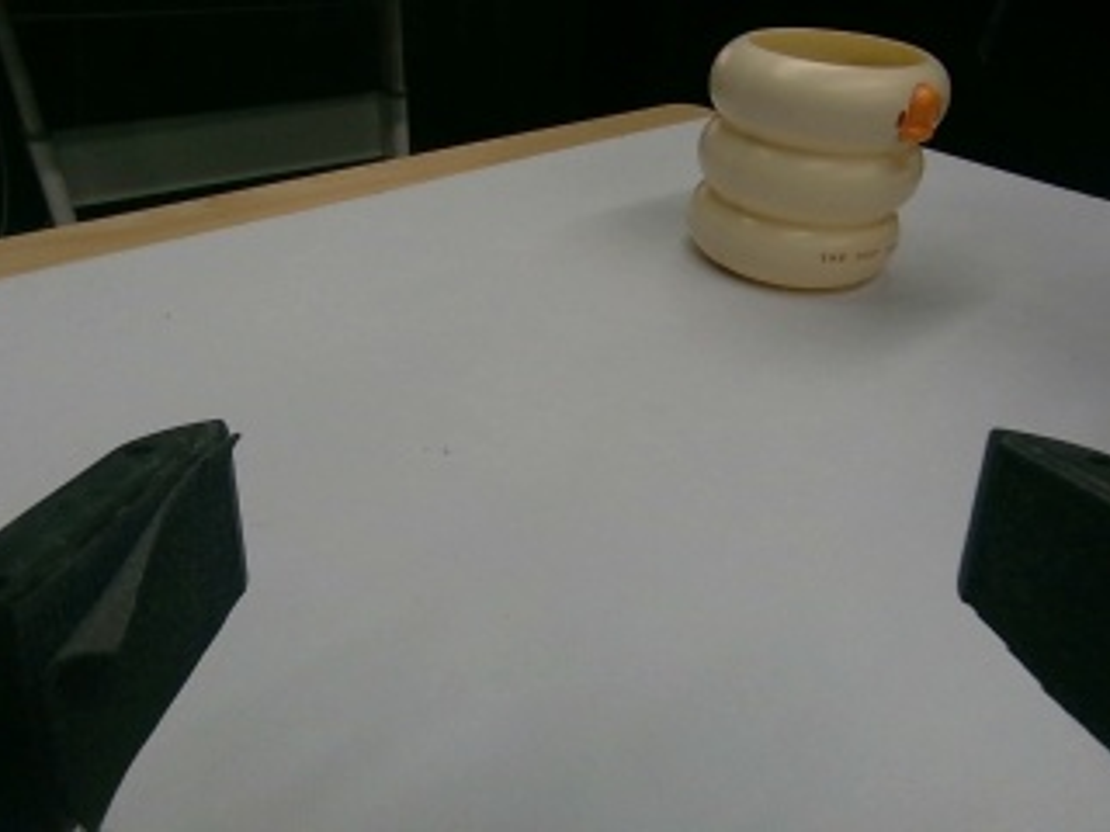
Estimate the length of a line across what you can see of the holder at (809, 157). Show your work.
Physical size ≈ 9.7 cm
Opposite edges: (702, 141), (921, 177)
Size in pixels = √((921 - 702)² + (177 - 141)²) = 222 px
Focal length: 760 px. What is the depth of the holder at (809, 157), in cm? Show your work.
Distance = focal length · physical size / size in pixels = 760 · 9.7 / 222 = 33.2 cm
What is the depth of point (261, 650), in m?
0.19
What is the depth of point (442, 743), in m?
0.17
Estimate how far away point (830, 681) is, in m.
0.19
